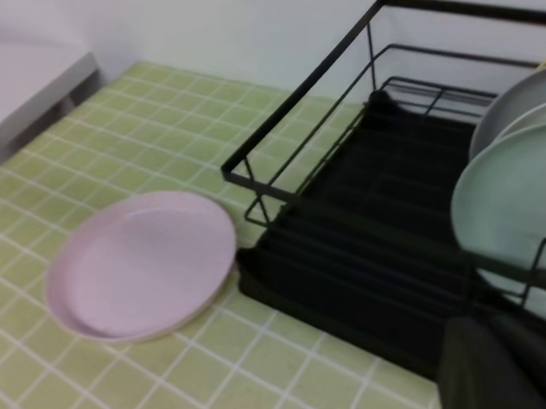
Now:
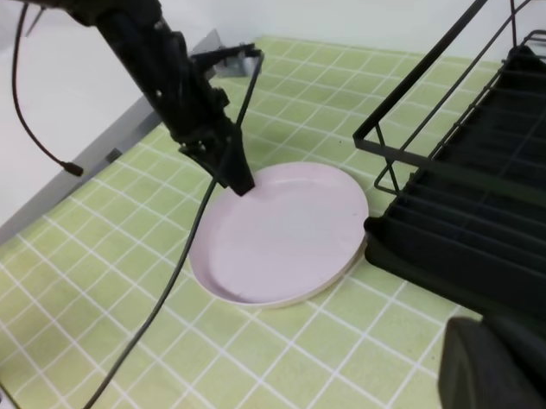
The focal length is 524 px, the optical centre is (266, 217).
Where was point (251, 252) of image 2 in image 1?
[122, 285]
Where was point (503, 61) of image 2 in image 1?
[364, 104]
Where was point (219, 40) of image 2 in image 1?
[94, 64]
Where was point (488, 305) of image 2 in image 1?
[351, 332]
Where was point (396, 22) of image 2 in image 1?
[269, 61]
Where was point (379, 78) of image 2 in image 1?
[254, 112]
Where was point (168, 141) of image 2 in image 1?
[34, 167]
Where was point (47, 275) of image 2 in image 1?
out of view
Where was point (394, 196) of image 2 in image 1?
[264, 228]
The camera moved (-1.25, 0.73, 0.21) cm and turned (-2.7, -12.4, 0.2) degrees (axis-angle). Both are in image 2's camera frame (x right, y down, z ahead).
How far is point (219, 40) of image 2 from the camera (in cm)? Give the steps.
In image 1: (94, 64)
Lens distortion: small
Corrected for the turn = (94, 64) rotated by (2.7, 12.4, -0.2) degrees = (211, 45)
Shift in x = 211 - 219 = -8 px, too small to triangulate
Estimated depth ~ 102.7 cm
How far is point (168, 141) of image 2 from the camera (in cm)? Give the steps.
In image 1: (34, 167)
Lens distortion: small
Corrected for the turn = (34, 167) rotated by (2.7, 12.4, -0.2) degrees = (159, 147)
Shift in x = 159 - 168 = -9 px, too small to triangulate
Estimated depth ~ 80.6 cm
